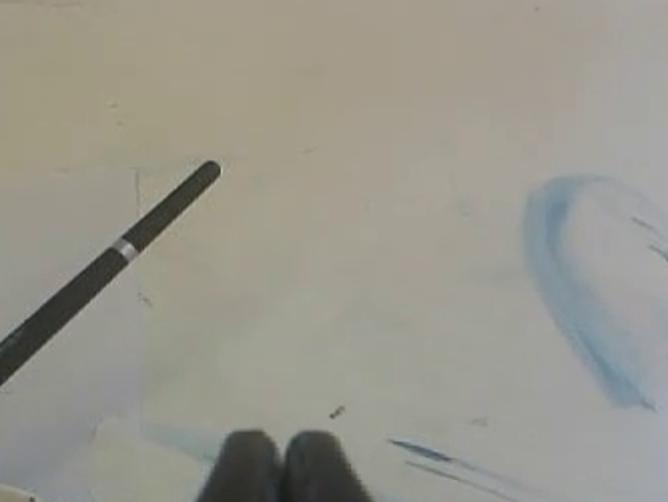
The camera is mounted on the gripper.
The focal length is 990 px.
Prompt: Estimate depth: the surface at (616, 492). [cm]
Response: Its depth is about 32.4 cm.

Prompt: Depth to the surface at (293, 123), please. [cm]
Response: Roughly 52.4 cm.

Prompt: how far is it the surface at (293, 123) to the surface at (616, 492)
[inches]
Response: About 10.7 in, straight-line.

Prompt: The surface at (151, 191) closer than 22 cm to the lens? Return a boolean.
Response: false

